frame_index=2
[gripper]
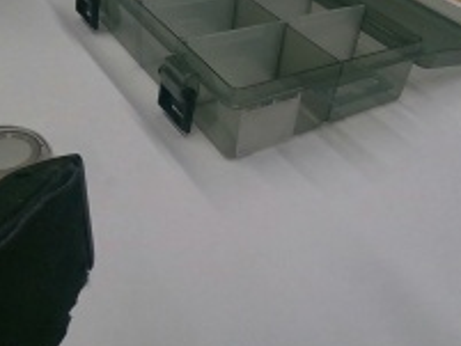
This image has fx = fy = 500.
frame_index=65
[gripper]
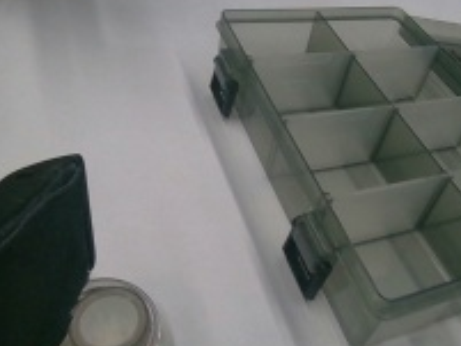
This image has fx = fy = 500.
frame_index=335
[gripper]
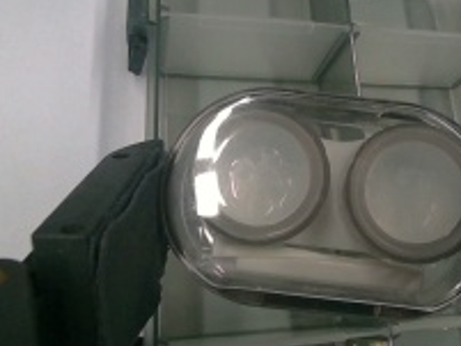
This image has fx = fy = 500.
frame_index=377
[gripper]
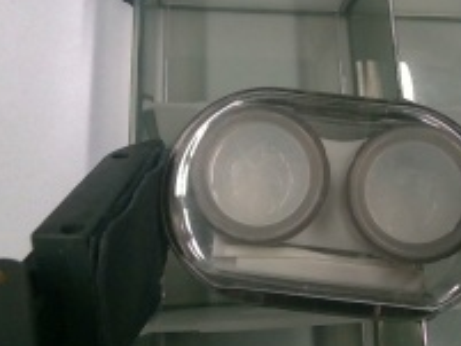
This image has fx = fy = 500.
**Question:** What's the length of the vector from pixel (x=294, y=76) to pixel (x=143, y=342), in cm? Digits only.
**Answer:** 9.3

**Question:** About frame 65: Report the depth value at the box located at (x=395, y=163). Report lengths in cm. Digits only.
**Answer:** 25.5

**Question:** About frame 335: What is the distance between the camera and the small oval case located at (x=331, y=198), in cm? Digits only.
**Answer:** 8.4

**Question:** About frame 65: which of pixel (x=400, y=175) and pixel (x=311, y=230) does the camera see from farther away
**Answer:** pixel (x=400, y=175)

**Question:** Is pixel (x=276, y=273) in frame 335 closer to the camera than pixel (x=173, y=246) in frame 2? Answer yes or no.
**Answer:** yes

